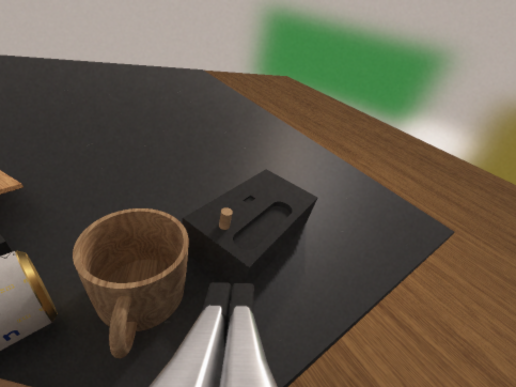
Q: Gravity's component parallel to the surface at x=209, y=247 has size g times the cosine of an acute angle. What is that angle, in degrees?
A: 0
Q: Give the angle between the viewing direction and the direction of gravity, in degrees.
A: 55
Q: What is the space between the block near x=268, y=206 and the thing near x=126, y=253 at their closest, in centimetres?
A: 2.1
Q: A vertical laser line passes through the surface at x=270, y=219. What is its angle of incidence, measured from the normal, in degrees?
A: 0
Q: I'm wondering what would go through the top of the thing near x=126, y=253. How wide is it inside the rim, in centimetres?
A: 7.9
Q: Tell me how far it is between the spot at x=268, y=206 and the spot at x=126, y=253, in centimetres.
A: 17.3
